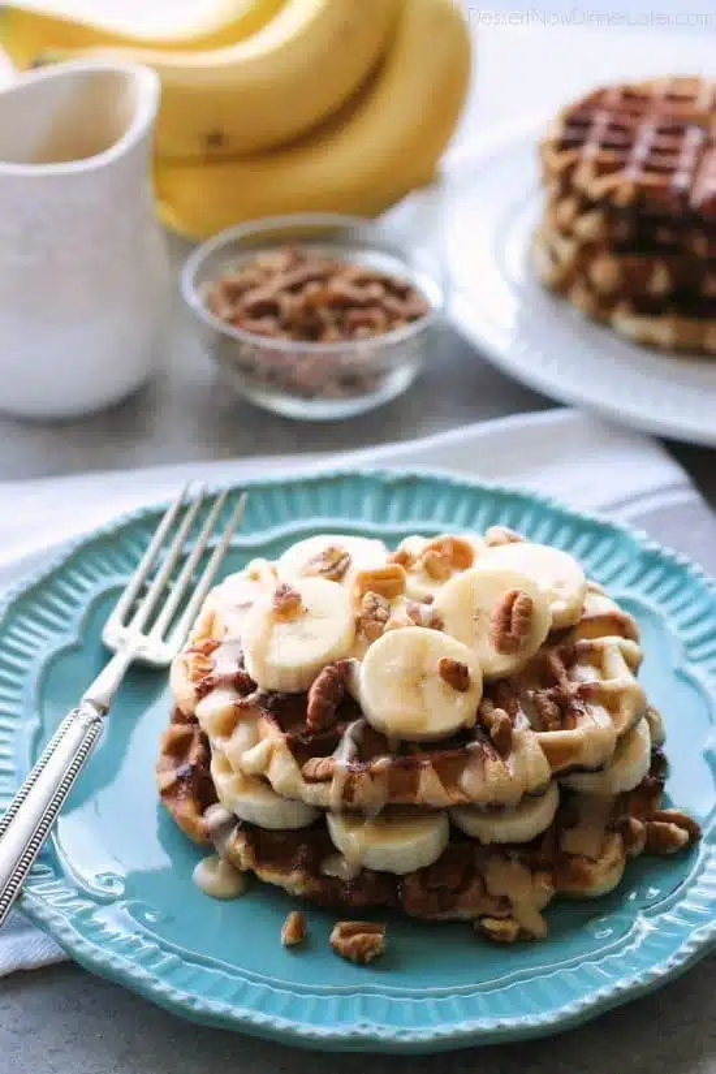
Q1. Verify: width of the glass bowl at (316, 362) > 4.1 centimeters? True or false?
A1. true

Q2. Before I do anything, I need to know how wide the chopped pecan at (512, 621) is. Report lengths in centimetres.
A2. Best guess: 0.9 centimeters.

Q3. Tell me the actual length of the pecan on plate at (327, 695). Report lengths in centimetres.
A3. About 1.8 centimeters.

Q4. Exceeds 6.6 centimeters in width: the sliced banana at (419, 684)? True or false?
A4. false

Q5. Determine the physical width of the cinnamon roll waffle at (418, 732). Report lengths in centimetres.
A5. Probably around 11.5 centimeters.

Q6. What's your best estimate of how long the waffle at (462, 863) is (centimetres)?
A6. Around 12.1 centimeters, longest side.

Q7. Which of the waffle at (462, 863) or the glass bowl at (316, 362) is the shorter distance from the camera?
A7. The waffle is nearer the lens.

Q8. how far apart the cinnamon roll waffle at (418, 732) and the chopped pecan at (512, 621)
Report lengths in centimetres.
A8. The distance is about 3.7 centimeters.

